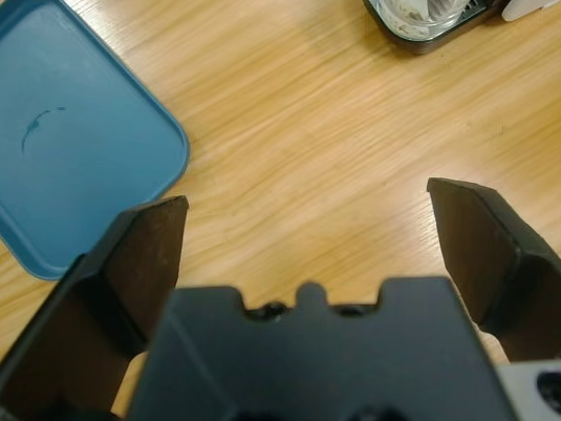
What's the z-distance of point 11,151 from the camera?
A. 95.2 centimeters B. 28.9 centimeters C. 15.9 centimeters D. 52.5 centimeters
B

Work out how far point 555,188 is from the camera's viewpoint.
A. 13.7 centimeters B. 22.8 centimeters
B

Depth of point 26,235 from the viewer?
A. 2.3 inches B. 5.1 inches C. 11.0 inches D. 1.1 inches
C

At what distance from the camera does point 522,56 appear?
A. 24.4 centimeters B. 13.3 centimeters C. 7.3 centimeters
A

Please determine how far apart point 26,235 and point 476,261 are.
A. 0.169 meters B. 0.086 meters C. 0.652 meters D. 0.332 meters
D

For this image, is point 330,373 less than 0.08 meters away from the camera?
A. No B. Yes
B

